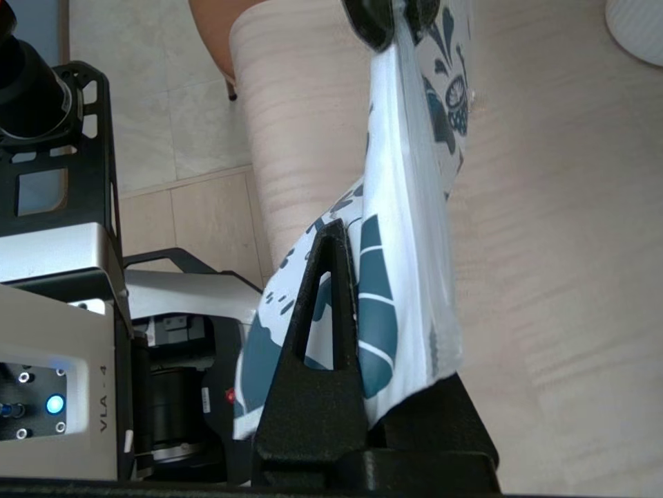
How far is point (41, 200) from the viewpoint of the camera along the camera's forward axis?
51.7 cm

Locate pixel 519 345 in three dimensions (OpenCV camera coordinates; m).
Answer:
(0.109, 0.056, 0.261)

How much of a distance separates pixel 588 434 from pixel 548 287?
8.2 centimetres

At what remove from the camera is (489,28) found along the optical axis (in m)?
0.347

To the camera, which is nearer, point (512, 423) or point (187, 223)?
point (512, 423)

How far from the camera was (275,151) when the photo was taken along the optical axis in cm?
32.0

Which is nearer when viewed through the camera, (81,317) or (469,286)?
(469,286)

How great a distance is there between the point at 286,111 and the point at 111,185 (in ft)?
1.015

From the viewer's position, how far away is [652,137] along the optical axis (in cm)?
30.5

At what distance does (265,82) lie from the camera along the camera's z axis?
339mm

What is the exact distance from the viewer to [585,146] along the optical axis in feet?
1.003

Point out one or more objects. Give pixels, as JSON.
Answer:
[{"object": "bag", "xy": [414, 180]}]

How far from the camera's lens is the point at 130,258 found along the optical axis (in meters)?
0.947

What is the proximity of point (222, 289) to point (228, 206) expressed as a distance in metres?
0.457

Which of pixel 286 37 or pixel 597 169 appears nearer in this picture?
pixel 597 169

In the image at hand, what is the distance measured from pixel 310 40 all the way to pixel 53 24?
1598 millimetres

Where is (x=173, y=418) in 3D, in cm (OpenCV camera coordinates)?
(-27.6, 29.6, 76.7)

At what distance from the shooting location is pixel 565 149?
0.306 meters
